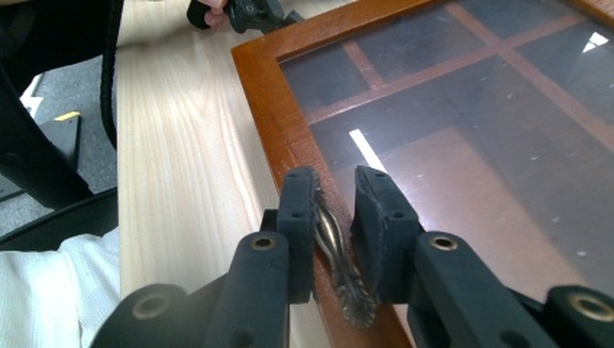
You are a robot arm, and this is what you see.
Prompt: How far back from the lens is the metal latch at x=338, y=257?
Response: about 9.3 centimetres

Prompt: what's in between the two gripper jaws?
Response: an ornate metal handle is between the jaws.

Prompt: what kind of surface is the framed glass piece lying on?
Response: a light wood tabletop

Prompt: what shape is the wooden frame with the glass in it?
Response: rectangular

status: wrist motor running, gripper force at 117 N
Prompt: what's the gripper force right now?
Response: the gripper force is 117 N.

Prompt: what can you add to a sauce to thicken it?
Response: a cornstarch slurry

